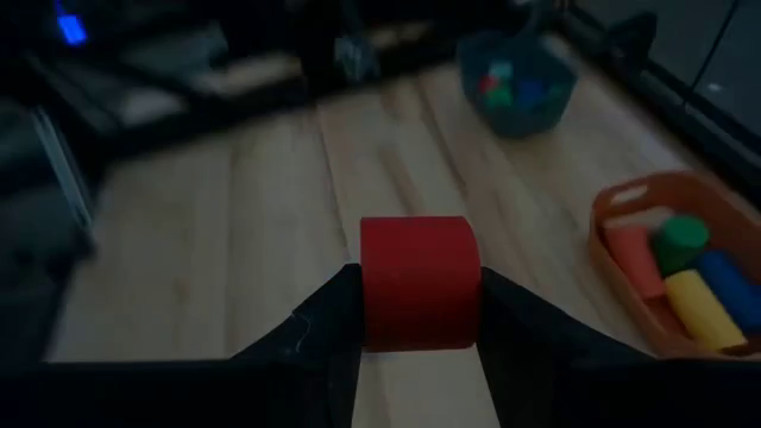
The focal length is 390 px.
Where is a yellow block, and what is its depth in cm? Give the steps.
Position in the image: (696, 304)
Edge pixels: (685, 326), (718, 301)
Apparent size = sqrt((718 - 685)^2 + (326 - 301)^2) = 41 px
True size: about 3.0 cm
Distance = focal length * true size / apparent size = 390 * 3.0 / 41 = 28.5 cm
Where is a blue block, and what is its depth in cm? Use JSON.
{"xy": [739, 295], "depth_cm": 29.3}
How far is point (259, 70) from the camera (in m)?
0.68
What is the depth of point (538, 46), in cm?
49.5
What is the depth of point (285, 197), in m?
0.48
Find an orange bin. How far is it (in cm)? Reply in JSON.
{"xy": [680, 190], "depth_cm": 34.1}
